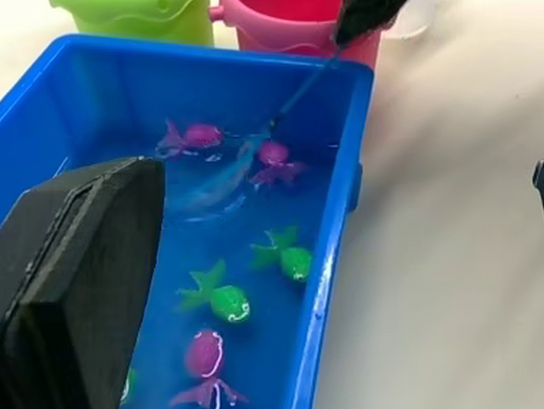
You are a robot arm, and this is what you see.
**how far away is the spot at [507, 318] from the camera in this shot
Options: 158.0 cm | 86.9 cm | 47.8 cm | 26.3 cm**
26.3 cm

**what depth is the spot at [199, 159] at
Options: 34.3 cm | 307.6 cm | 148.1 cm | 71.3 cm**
34.3 cm

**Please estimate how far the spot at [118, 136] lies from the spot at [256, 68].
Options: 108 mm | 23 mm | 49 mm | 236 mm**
108 mm

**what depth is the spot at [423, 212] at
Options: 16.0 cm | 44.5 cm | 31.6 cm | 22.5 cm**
31.6 cm

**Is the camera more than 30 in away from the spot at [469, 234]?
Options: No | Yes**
No

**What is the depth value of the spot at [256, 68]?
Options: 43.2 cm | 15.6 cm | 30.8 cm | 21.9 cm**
30.8 cm

